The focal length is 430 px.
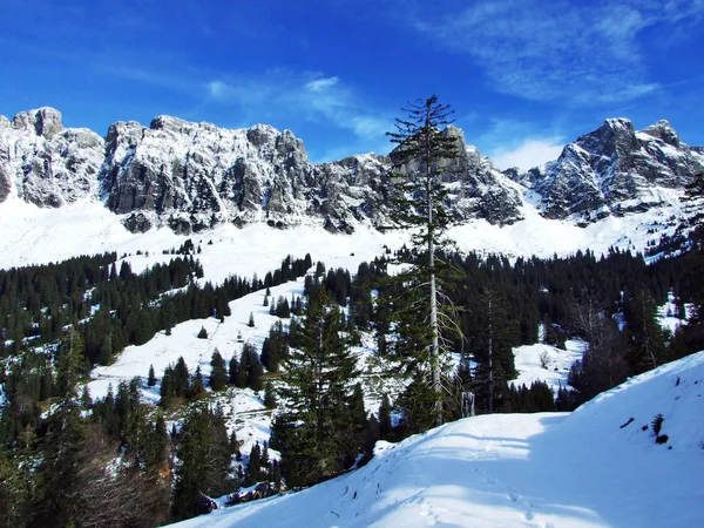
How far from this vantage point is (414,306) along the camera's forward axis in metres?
19.2

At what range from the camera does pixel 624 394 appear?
12.2 meters

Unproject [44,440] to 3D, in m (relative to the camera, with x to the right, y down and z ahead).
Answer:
(-17.15, 9.83, 24.03)

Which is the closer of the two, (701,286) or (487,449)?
(487,449)

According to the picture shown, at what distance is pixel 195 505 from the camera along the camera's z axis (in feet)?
105

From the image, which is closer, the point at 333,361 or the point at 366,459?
the point at 366,459

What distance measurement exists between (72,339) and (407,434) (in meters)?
21.1

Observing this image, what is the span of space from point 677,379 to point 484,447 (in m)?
5.04

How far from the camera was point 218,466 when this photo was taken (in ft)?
165

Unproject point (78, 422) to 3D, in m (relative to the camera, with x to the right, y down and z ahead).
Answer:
(-15.16, 8.80, 23.89)

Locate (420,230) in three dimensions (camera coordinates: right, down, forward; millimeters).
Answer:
(3203, -1560, 20141)

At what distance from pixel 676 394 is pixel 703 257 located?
2813 centimetres

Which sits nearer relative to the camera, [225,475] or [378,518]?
[378,518]

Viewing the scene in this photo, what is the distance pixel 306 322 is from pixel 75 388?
14265 mm

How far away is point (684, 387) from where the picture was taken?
9.98 meters

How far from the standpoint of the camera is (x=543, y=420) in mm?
13039

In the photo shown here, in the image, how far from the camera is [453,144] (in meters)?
19.4

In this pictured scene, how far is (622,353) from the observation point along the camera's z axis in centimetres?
4444

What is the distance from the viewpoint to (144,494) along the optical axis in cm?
2612

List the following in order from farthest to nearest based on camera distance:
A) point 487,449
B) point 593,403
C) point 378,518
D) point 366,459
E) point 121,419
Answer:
point 121,419
point 366,459
point 593,403
point 487,449
point 378,518

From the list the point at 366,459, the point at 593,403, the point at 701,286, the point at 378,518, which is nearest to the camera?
the point at 378,518

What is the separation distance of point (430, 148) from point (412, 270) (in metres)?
5.60

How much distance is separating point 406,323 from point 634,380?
8.69 meters
